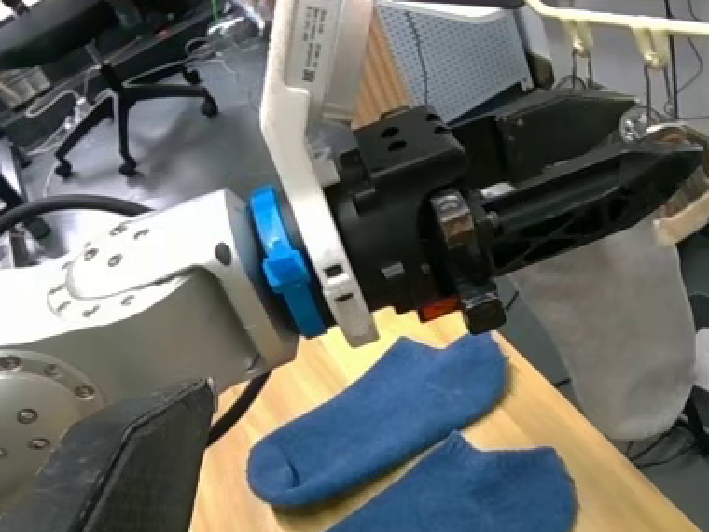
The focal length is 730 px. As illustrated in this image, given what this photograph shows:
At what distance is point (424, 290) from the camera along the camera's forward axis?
9.04 inches

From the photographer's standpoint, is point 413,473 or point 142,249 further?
point 413,473

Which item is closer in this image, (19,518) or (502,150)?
(19,518)

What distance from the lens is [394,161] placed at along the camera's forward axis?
0.218m

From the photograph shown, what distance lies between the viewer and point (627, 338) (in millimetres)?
307

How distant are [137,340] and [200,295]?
0.87 inches

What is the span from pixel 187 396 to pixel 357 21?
0.144m

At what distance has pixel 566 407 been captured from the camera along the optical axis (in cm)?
41.3

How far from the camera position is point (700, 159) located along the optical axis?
0.713ft

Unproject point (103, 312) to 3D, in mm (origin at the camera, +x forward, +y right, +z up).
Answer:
(208, -70, -13)

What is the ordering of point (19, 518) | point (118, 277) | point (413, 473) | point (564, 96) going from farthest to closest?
point (413, 473), point (564, 96), point (118, 277), point (19, 518)

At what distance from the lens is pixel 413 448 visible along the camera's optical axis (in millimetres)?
436

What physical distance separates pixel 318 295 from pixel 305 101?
0.059 m

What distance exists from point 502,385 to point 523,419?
0.027 m

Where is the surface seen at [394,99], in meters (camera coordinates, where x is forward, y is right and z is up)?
(0.540, 0.030, 0.121)

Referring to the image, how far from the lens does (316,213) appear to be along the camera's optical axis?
219 millimetres

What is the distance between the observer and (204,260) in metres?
0.214
